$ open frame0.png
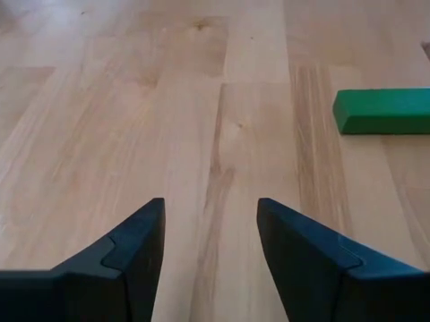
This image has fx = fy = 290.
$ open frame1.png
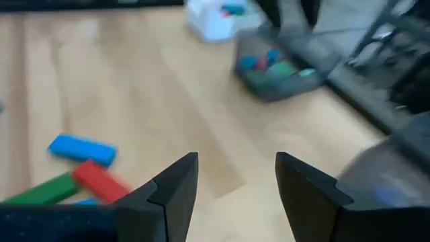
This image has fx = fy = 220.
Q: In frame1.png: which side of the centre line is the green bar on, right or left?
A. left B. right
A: A.
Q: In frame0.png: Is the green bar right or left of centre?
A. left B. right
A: B.
